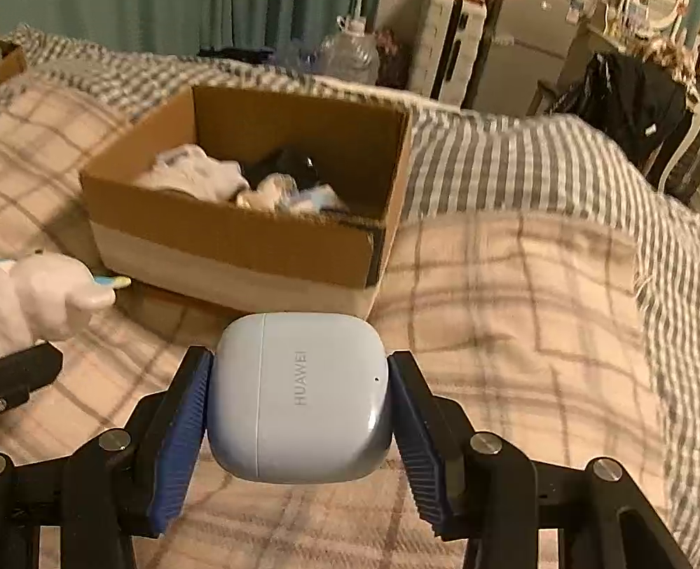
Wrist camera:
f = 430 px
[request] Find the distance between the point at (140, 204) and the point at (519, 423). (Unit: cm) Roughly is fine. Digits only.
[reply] 26
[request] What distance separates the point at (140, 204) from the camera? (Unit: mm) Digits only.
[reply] 252
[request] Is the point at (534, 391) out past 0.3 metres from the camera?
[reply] No
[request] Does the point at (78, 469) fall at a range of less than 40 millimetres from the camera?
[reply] No
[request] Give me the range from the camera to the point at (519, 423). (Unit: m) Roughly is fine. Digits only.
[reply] 0.21
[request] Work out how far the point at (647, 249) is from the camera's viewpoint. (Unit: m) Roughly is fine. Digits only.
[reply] 0.42
